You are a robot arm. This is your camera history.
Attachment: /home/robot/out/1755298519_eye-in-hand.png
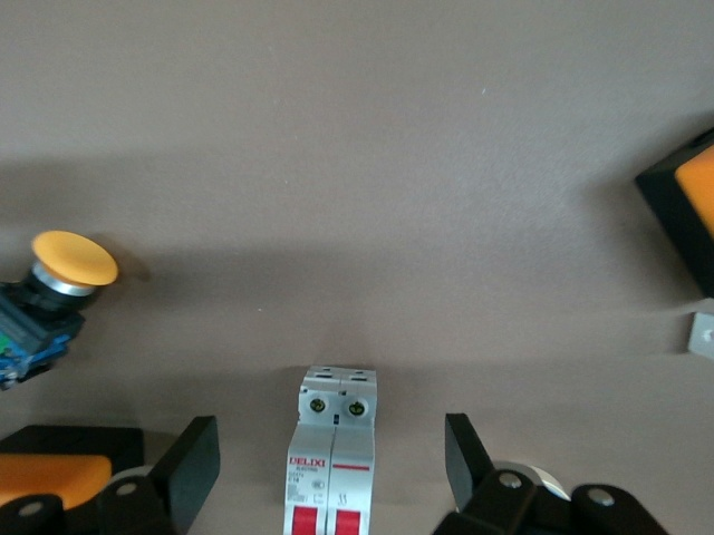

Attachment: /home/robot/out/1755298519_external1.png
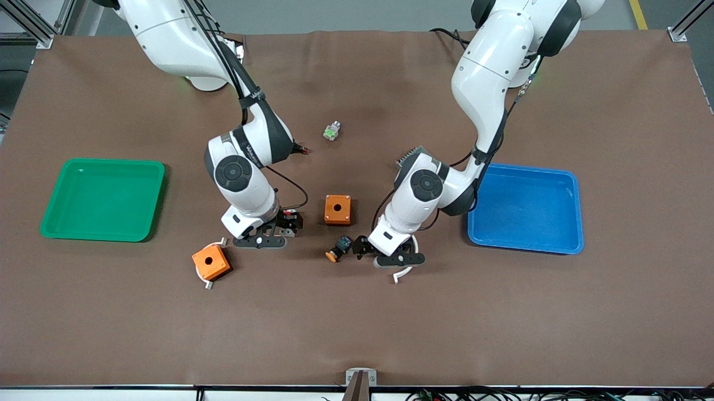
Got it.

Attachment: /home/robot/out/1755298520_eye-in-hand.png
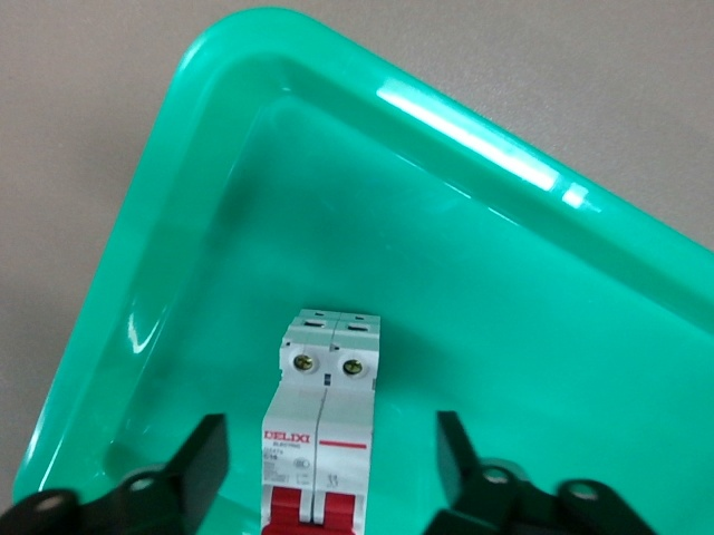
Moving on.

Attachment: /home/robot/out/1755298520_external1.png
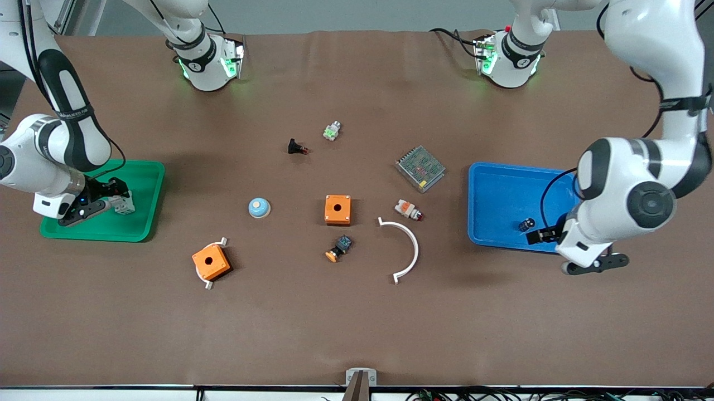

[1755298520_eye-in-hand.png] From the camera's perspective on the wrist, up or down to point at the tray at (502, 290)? up
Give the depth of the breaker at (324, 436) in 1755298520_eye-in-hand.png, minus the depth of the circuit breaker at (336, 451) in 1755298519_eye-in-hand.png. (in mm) -44 mm
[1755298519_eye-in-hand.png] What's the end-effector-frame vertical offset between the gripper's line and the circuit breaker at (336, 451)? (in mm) down by 20 mm
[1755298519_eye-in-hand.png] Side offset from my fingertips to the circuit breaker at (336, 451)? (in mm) right by 1 mm
